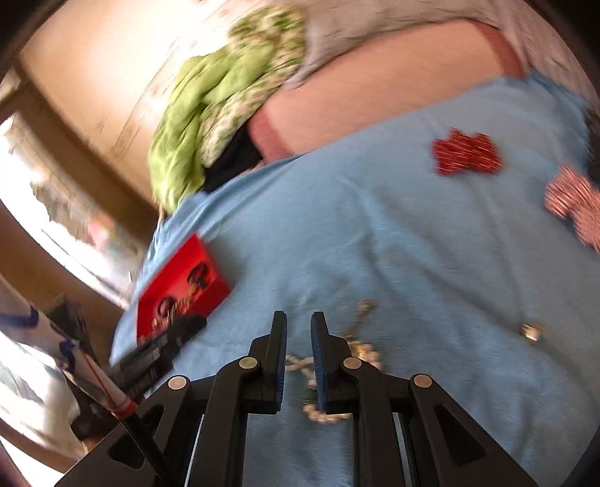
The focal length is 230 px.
> Does the gap between the lens and pixel (368, 337) exceed 0.087 meters? (yes/no)
yes
> Taking 0.18 meters as the threshold, is pixel (447, 174) beyond it from the camera? (yes/no)
yes
> From the viewpoint of this shot, is pixel (329, 396) under 0.03 meters away? (yes/no)
no
> In the actual world, pixel (447, 174) is how far from pixel (379, 81)? Tell me briefly.
I'd say 0.328 meters.
> What's the camera depth reading for pixel (269, 121)? Tell me briefly.
Approximately 0.523 meters.
